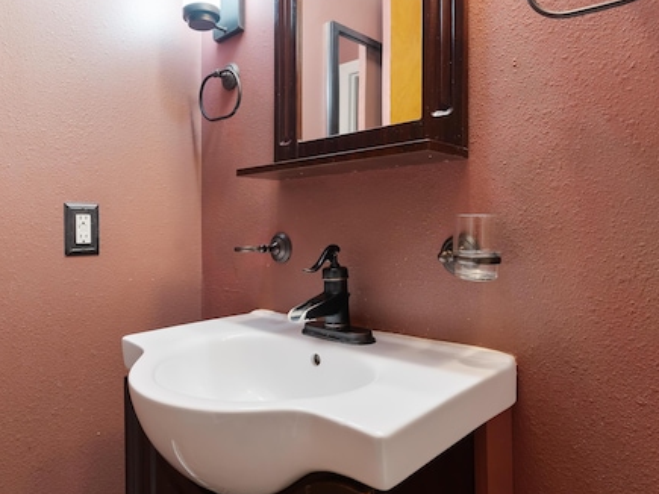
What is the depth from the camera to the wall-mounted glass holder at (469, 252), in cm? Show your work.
Edges: (469, 213), (469, 281)
Real size parallel to the image plane ≈ 11.0 cm
Size in pixels = 281 - 213 = 68 px
Focal length ≈ 460 px
Distance = focal length · real size / size in pixels = 460 · 11.0 / 68 = 74.4 cm
